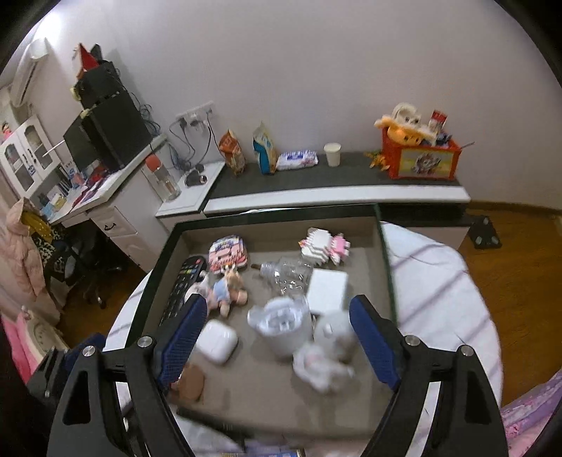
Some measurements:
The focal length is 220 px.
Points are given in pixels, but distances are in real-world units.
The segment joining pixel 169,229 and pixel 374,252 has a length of 109.3 cm.
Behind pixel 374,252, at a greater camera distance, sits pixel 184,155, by 88.5 cm.
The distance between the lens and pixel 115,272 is 149.2 cm.
